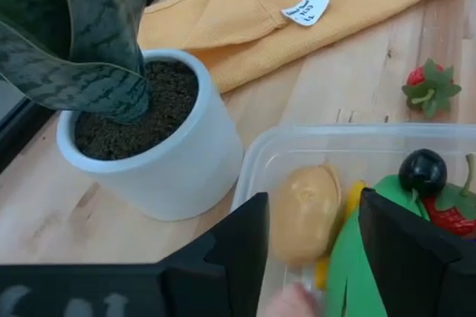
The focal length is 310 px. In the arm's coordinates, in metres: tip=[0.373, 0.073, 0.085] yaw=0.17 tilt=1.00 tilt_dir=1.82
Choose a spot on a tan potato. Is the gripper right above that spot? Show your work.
Tan potato: pixel (303, 211)
Going straight down, the gripper lands at: (319, 257)
Offset right in the picture ≈ -0.006 m
Offset up in the picture ≈ 0.022 m
Picture right, in the arm's axes = (cos(yaw), sin(yaw)) = (cos(0.17), sin(0.17)) = (0.986, 0.169)
Picture up, in the arm's axes = (-sin(yaw), cos(yaw)) = (-0.169, 0.986)
Move = offset right × picture right + offset up × picture up = -0.006 × (0.986, 0.169) + 0.022 × (-0.169, 0.986) = (-0.010, 0.021) m
Goal = tip + move = (0.373, 0.073) + (-0.010, 0.021) = (0.363, 0.094) m
Distance to move = √((-0.010)² + 0.021²) = 0.023 m
Lined up (within 0.02 m)? 0.023 ≥ 0.02, so no
